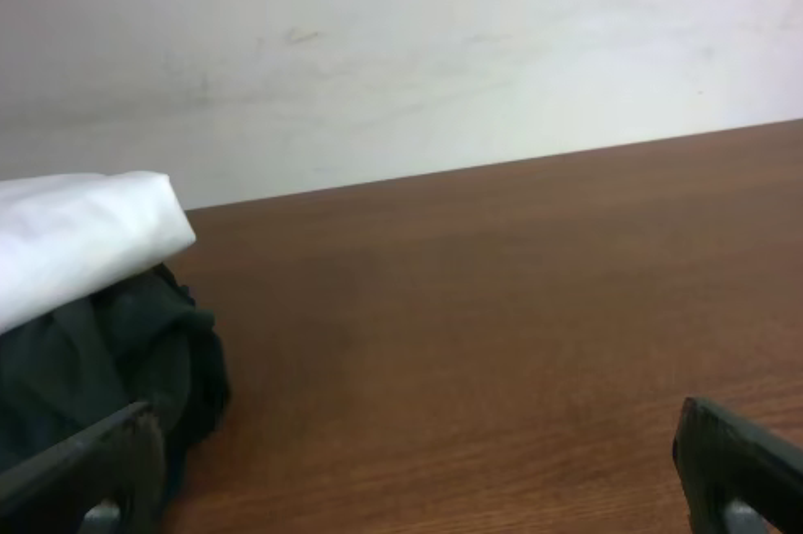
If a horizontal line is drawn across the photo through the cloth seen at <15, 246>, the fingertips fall below it.
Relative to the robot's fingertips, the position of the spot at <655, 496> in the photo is lower.
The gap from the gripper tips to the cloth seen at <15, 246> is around 8.2 inches.
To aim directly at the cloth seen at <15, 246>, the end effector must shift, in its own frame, down.
